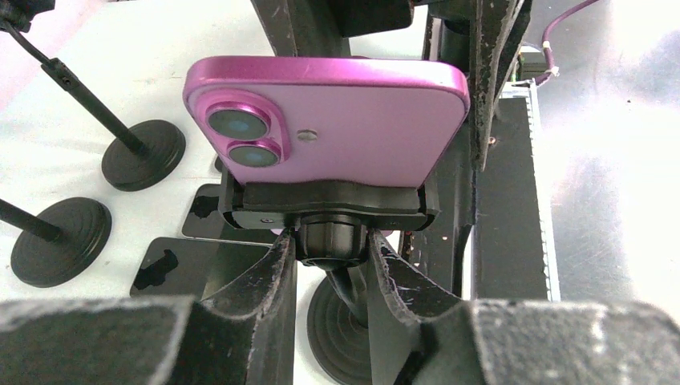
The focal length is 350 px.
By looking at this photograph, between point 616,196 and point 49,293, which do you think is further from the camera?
point 49,293

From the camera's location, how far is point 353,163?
0.105 metres

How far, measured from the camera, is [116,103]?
0.547 m

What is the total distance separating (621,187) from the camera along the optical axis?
0.331 metres

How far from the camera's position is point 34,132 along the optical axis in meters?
0.543

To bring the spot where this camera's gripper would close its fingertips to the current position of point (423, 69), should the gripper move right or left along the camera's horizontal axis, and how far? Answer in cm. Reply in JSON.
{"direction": "right", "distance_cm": 2.0}

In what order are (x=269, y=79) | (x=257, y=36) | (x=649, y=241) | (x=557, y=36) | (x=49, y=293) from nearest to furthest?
(x=269, y=79) → (x=649, y=241) → (x=49, y=293) → (x=557, y=36) → (x=257, y=36)

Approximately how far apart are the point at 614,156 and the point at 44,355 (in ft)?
1.458

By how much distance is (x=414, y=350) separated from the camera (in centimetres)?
5.2

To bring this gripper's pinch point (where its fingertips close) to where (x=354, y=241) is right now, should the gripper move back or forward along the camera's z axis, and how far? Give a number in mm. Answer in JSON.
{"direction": "back", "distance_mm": 26}

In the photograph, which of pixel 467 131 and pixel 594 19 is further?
pixel 594 19

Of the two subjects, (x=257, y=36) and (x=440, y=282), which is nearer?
(x=440, y=282)

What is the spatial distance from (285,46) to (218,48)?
52.7 cm

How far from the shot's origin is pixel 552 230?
32.0 cm

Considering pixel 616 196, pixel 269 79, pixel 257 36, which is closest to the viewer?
pixel 269 79

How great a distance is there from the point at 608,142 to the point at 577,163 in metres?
0.044

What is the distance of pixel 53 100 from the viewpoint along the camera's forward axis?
0.585 meters

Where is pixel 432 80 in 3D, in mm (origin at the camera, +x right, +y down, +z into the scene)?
(20, -25, 75)

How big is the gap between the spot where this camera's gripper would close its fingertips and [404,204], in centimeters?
4.1

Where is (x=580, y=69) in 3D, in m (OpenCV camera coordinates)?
(0.292, -0.152, 0.418)

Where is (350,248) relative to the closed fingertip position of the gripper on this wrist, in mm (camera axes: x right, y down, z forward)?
(5, 2, -27)

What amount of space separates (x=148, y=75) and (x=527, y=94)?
57.7 cm

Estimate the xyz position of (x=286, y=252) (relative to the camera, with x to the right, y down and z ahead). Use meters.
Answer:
(-0.018, 0.019, 0.113)

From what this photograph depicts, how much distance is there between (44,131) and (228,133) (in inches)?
25.11

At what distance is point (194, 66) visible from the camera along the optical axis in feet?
0.253

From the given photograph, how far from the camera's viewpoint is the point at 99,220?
0.410 m
